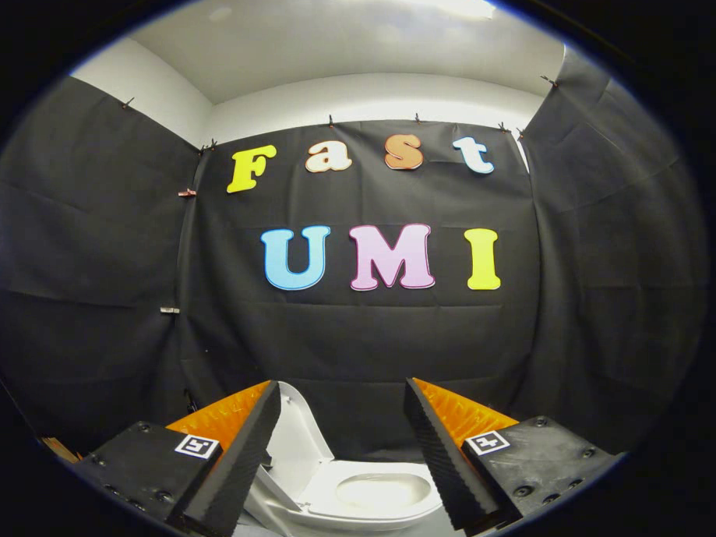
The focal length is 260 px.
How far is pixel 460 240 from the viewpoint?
1.077m

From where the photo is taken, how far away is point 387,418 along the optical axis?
2.872 feet

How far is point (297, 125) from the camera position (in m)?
1.497

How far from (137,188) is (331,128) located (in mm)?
1167

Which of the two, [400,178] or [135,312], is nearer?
[135,312]

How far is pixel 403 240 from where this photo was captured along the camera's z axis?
1082 mm

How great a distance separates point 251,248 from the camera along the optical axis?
1.065 metres

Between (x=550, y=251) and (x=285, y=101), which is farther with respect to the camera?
(x=285, y=101)

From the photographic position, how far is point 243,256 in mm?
1051

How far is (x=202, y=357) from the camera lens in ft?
3.089

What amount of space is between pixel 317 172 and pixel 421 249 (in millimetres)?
705

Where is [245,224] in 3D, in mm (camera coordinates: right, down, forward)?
(-531, -244, 1115)

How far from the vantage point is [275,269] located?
1.027m

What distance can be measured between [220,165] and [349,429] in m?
1.762

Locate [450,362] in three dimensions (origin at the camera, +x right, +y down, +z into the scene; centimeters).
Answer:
(37.9, 42.5, 91.9)

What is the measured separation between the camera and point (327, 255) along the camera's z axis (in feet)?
3.459

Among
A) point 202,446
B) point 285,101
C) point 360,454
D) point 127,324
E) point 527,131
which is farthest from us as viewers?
point 285,101

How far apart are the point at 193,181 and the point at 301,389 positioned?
144.7cm

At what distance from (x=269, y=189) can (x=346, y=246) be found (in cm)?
56.0

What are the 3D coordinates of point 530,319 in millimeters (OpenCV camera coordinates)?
(800, 252, 961)

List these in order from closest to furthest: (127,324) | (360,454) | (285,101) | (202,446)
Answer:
1. (202,446)
2. (127,324)
3. (360,454)
4. (285,101)

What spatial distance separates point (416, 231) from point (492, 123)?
4.257 feet
